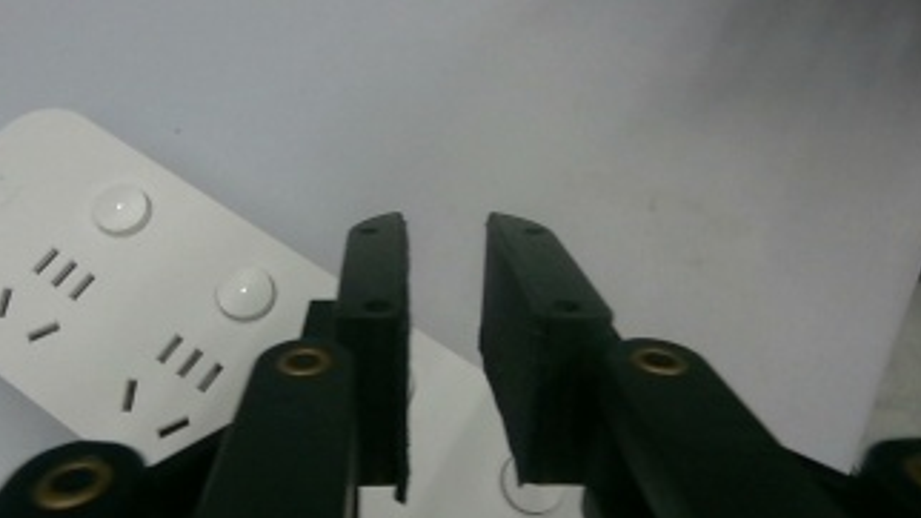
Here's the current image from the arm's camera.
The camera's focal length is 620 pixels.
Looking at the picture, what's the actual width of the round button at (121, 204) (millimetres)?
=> 15mm.
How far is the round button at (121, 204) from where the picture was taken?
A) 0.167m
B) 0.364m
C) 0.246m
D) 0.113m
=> A
